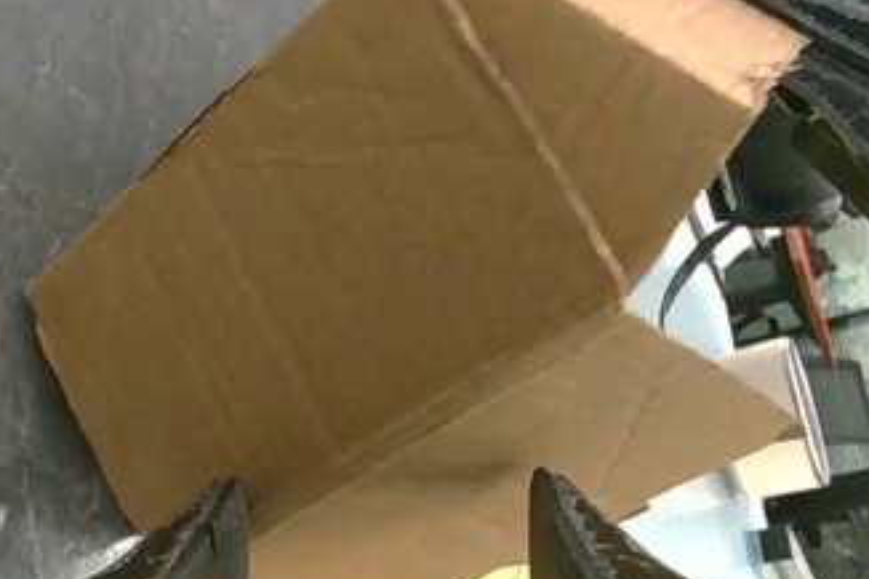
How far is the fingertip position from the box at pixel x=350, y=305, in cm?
3.0 cm

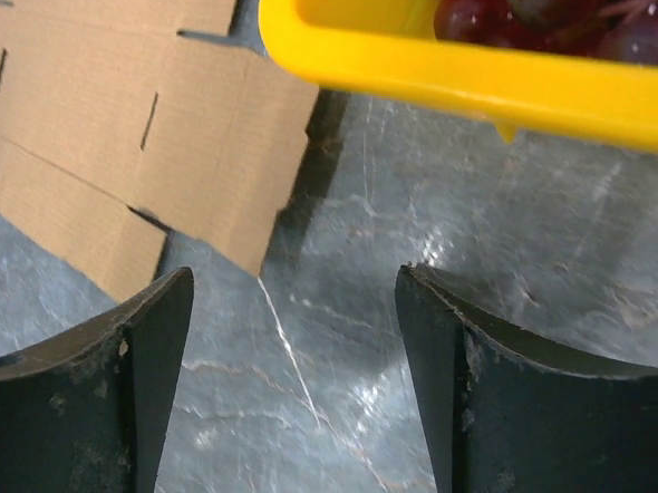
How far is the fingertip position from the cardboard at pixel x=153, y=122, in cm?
12.5 cm

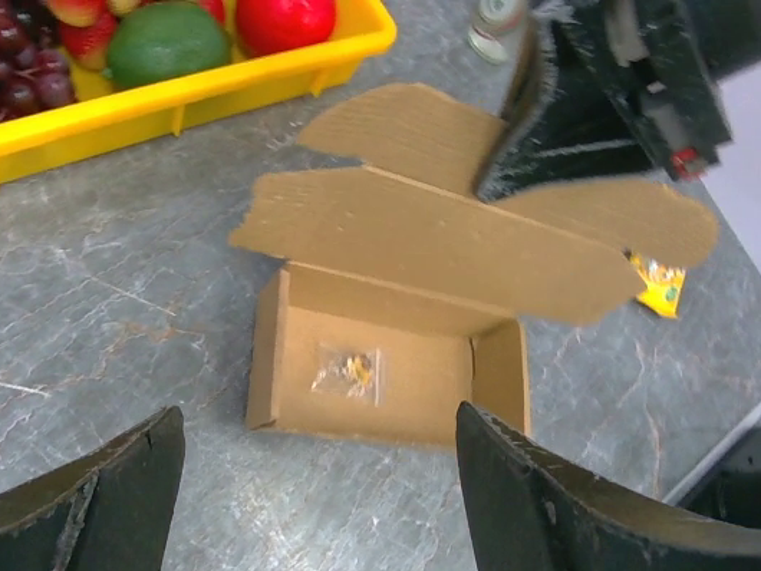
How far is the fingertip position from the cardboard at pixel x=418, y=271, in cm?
20.7 cm

